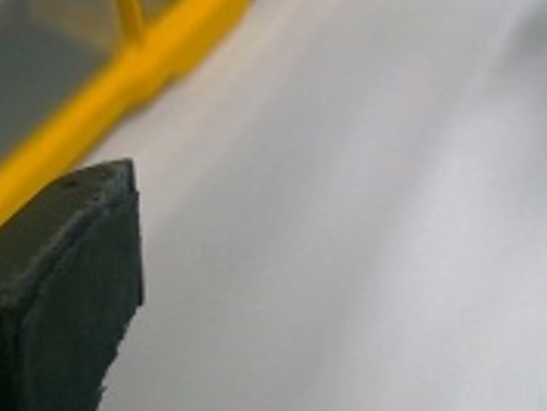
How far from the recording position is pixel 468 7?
1.061ft

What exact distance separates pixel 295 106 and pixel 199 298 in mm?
97

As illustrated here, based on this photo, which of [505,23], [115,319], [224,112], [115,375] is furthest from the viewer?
[505,23]

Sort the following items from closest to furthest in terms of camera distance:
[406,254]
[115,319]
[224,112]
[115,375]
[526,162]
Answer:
[115,319] < [115,375] < [406,254] < [526,162] < [224,112]

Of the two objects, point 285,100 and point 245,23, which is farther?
point 245,23

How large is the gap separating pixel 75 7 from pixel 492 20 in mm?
195

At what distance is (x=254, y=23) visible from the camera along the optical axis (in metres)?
0.321

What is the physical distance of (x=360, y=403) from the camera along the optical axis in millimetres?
212

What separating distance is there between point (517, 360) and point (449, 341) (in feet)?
0.074

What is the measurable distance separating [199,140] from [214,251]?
54 mm

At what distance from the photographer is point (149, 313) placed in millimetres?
234

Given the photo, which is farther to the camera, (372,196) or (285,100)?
(285,100)

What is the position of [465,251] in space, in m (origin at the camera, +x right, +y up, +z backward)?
(0.071, -0.017, -0.242)

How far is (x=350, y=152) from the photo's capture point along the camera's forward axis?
27.1 cm

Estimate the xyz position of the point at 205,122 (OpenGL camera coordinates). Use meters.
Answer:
(-0.028, 0.036, -0.285)

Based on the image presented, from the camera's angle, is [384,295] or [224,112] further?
[224,112]

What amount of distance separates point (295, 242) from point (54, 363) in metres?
0.176

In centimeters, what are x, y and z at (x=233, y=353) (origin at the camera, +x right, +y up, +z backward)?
(-1.2, -4.8, -22.4)

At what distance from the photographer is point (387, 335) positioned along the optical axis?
22.5 cm

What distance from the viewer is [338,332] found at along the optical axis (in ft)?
0.743

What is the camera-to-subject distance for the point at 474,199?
10.04 inches

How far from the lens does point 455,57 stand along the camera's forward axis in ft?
0.993

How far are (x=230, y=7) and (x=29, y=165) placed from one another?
0.389ft
